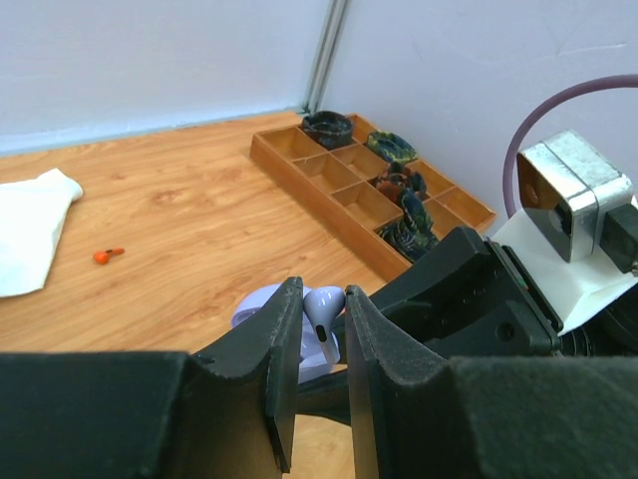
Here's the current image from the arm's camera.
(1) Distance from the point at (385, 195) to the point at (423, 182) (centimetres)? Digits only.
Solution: 7.7
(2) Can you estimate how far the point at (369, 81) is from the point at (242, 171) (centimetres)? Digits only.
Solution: 33.9
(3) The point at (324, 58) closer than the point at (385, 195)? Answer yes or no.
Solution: No.
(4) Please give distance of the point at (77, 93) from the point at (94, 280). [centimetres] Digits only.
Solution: 30.4
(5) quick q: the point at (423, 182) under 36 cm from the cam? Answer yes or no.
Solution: No.
